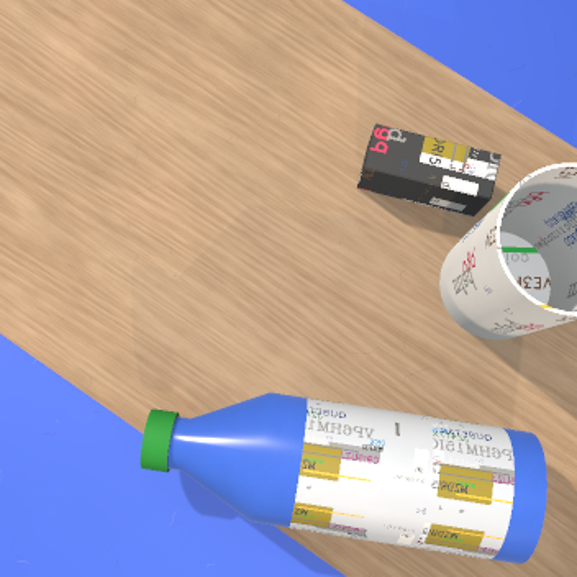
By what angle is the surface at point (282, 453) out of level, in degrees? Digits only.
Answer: 8
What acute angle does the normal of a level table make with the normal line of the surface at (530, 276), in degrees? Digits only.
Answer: 0
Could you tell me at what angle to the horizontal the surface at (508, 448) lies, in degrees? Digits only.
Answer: 46
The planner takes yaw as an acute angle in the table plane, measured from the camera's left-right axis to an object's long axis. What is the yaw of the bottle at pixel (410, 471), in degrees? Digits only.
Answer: 8
